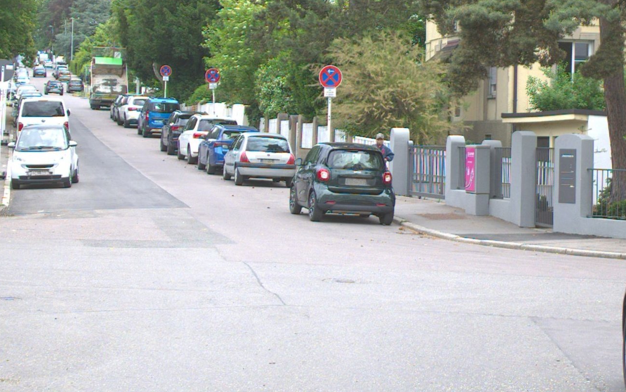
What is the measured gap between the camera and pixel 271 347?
42.2ft

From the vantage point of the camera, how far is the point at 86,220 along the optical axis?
99.3 feet

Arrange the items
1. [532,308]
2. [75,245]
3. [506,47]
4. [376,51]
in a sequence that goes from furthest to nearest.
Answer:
1. [376,51]
2. [506,47]
3. [75,245]
4. [532,308]

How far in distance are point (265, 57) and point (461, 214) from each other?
24.1 m

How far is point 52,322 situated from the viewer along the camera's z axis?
553 inches

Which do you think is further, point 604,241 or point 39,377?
point 604,241

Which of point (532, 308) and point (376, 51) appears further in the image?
point (376, 51)

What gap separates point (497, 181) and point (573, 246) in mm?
6491

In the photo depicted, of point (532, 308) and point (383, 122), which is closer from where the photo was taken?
point (532, 308)

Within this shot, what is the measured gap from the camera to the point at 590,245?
2732 cm

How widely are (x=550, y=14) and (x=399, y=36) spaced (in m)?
18.2

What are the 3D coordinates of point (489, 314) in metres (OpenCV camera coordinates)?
(1.70, 1.13, 15.95)

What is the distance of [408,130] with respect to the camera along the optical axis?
42.5m

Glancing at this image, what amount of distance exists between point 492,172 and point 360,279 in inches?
574

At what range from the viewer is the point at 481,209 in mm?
34235

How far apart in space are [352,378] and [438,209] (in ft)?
80.6

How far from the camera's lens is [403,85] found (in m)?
47.8

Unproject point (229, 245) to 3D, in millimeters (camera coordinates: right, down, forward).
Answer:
(-1220, 720, 24380)

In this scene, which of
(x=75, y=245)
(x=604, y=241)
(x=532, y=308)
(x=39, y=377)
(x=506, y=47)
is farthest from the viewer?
(x=506, y=47)

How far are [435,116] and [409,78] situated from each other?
56.8 inches

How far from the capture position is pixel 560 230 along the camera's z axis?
31.2 meters

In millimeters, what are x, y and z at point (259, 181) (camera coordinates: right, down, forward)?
(-1414, -377, 43912)

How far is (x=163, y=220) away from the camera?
3047 centimetres
